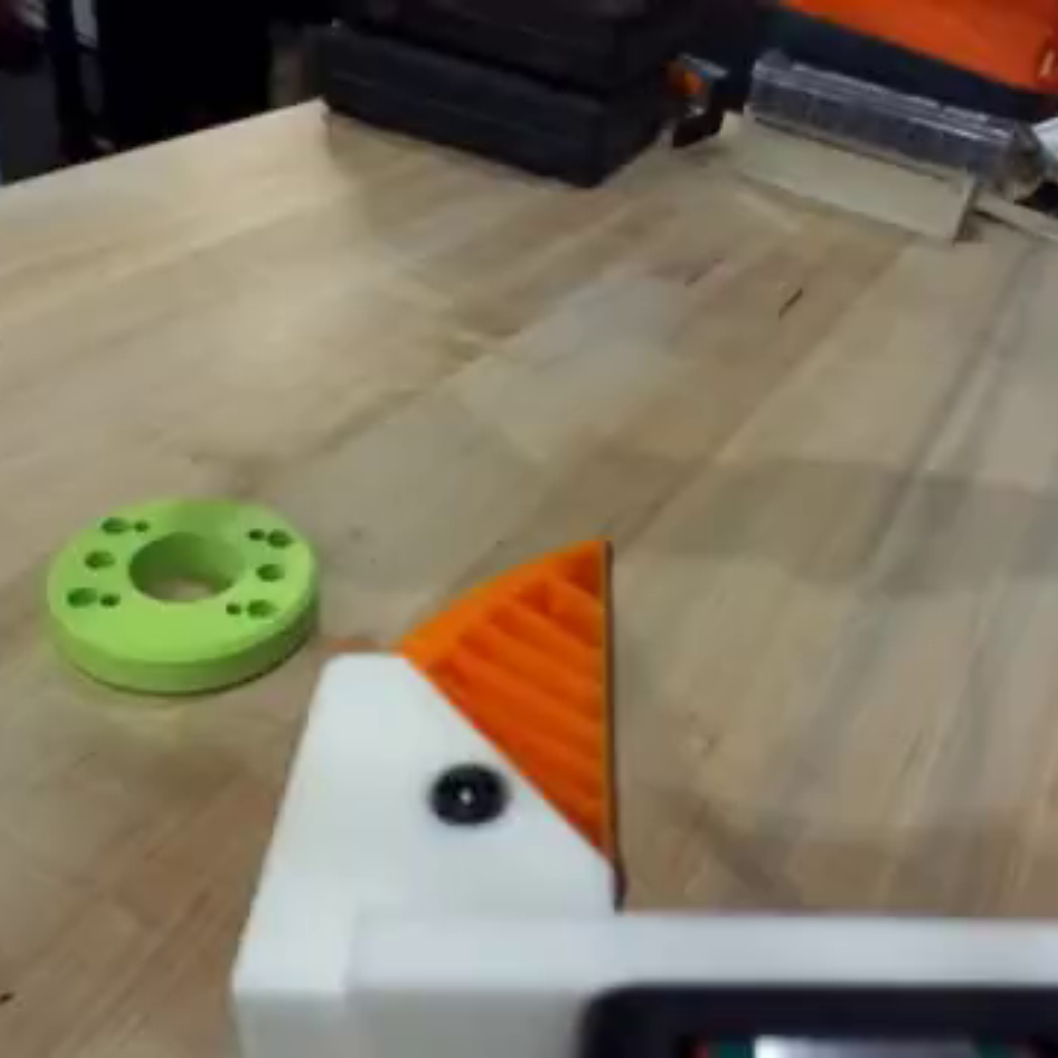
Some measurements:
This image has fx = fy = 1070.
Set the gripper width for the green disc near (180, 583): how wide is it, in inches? around 3.4 in
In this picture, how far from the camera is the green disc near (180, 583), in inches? around 15.3 in
